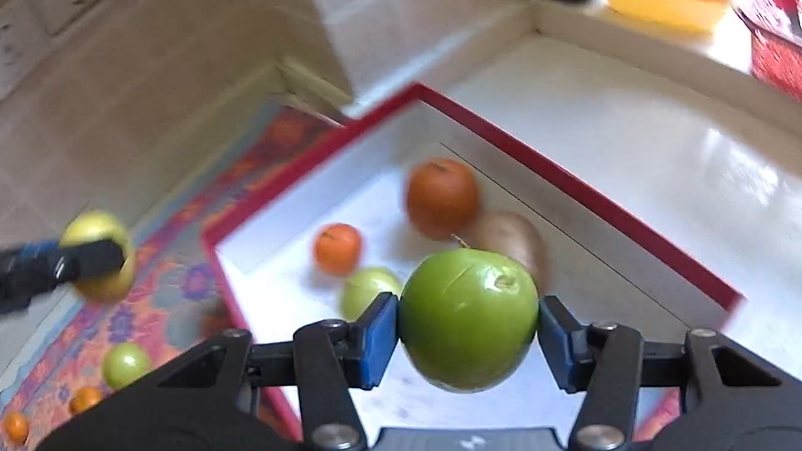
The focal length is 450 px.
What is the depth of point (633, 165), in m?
0.364
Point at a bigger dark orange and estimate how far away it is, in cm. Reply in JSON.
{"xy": [441, 197], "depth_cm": 31.2}
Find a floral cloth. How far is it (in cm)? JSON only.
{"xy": [160, 299], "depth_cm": 36.4}
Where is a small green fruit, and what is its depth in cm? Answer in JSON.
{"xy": [127, 364], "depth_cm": 27.7}
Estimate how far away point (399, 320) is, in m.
0.131
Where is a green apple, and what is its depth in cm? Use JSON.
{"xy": [468, 319], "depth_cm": 12.0}
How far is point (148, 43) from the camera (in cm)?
39.2
